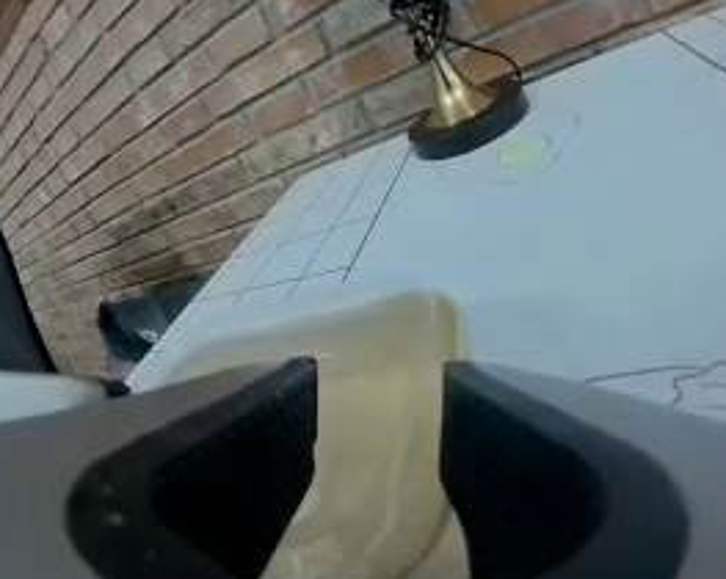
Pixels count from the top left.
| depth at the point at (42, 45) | 625 millimetres |
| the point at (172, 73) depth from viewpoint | 577 millimetres |
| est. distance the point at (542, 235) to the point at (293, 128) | 456 millimetres |
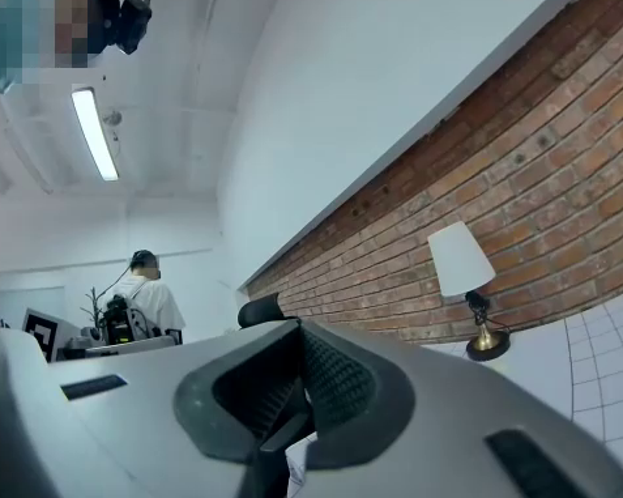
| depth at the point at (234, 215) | 2259 millimetres |
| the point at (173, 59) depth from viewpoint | 1008 millimetres |
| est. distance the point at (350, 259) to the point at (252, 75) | 1766 millimetres |
